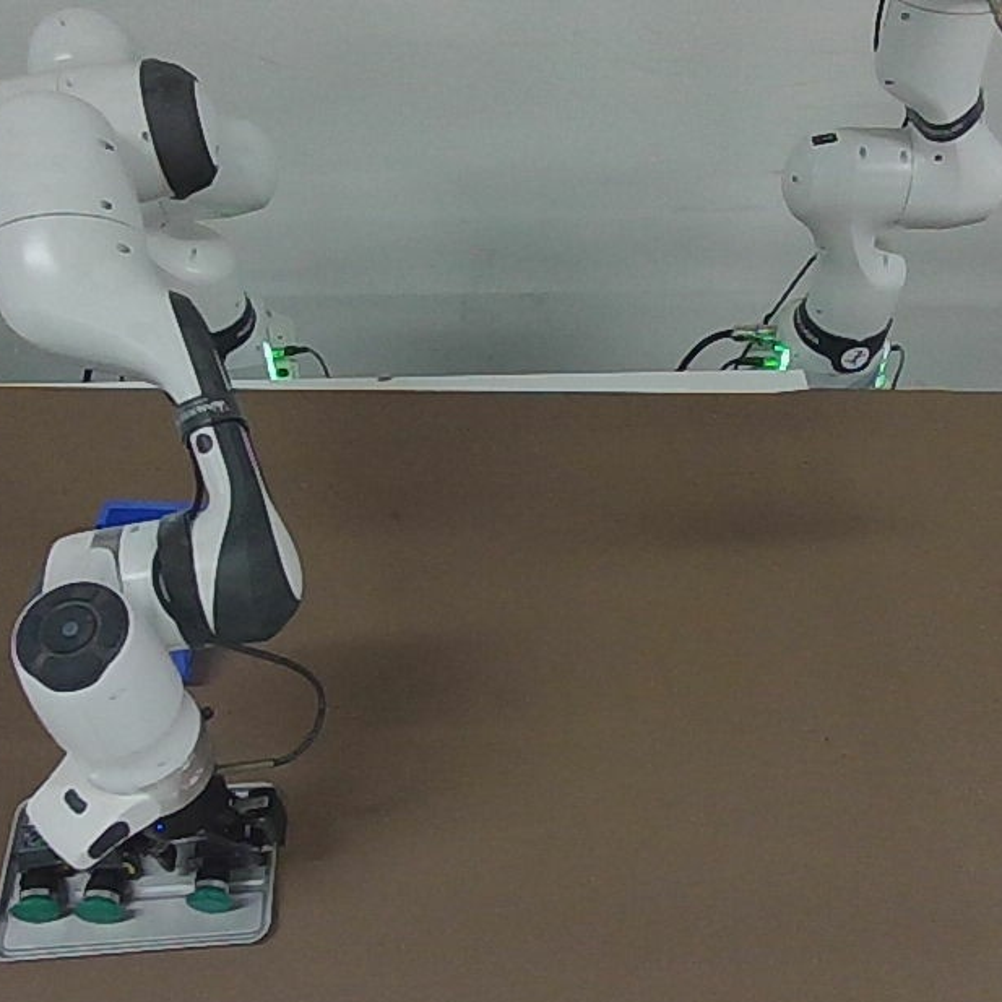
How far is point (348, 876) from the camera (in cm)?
88.4
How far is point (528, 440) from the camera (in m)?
1.199
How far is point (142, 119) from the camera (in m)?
0.778
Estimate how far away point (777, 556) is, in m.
1.101
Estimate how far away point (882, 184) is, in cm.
110.8
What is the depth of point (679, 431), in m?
1.210
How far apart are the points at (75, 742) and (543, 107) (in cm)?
133.6
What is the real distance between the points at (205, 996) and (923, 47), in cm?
112.5
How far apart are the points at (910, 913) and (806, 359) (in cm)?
74.8
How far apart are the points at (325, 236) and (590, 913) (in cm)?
133.9
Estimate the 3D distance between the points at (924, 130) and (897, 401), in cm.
30.7
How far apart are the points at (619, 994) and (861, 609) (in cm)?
47.7
